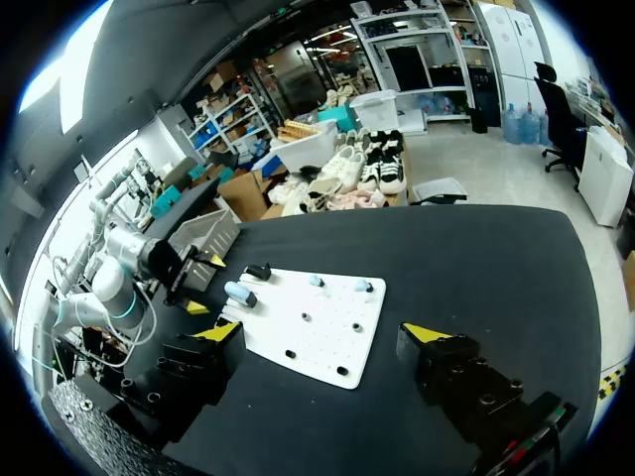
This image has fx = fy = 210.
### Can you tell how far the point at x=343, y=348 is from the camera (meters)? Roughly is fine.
0.25 m.

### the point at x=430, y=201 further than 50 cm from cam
Yes.

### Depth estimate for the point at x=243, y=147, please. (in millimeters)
3316 mm.

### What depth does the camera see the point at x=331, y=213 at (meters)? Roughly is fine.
0.46 m.

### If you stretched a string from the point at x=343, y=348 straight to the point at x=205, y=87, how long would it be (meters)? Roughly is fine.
5.10 m.

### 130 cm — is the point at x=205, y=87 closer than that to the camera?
No.

